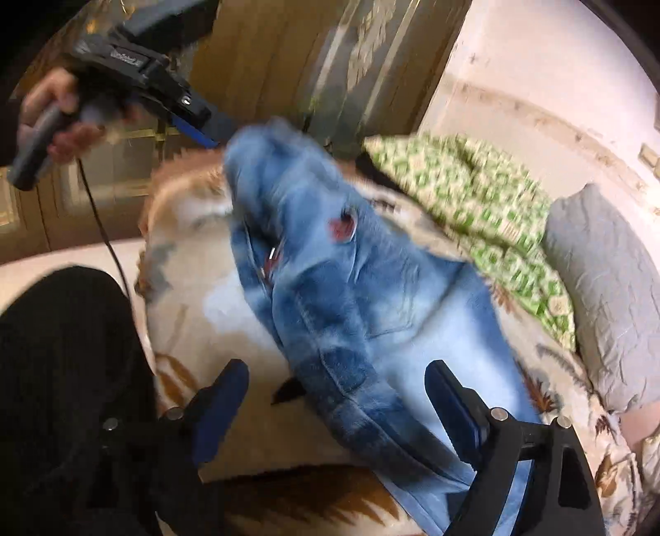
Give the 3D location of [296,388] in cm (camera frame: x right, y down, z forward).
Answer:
(-2.6, 6.8, 16.5)

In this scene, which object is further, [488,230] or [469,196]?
[469,196]

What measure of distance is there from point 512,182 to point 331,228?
1.942 feet

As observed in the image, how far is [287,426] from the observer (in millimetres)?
144

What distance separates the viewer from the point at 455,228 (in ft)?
1.585

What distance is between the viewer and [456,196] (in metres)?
0.492

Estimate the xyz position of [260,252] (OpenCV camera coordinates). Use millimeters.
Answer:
(-68, -34, 227)

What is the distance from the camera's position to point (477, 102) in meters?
0.768

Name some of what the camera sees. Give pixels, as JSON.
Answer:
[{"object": "jeans", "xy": [351, 297]}]

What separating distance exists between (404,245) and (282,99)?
0.827 metres

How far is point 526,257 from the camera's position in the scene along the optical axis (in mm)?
426

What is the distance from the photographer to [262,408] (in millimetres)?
147

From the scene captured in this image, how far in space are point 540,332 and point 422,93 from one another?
1104 mm

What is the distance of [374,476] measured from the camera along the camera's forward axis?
0.130 meters

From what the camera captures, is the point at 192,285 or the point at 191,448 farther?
the point at 192,285

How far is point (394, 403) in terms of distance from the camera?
13.4cm

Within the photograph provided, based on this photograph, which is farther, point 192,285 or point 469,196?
point 469,196

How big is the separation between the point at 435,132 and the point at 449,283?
3.775ft
